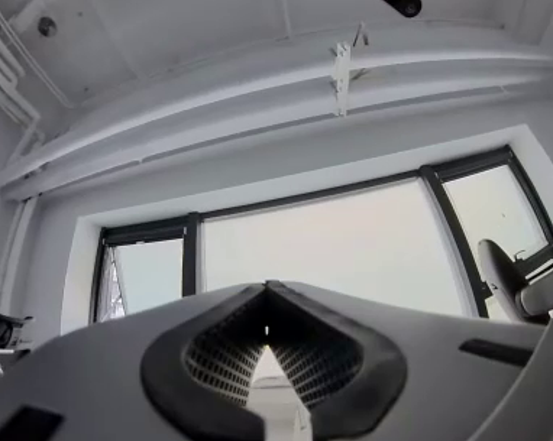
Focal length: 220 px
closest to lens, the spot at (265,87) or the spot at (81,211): The spot at (265,87)
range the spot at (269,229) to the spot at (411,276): 93 cm
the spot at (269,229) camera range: 146 cm
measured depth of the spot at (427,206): 133 cm
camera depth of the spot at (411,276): 122 cm
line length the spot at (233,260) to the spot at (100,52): 230 cm
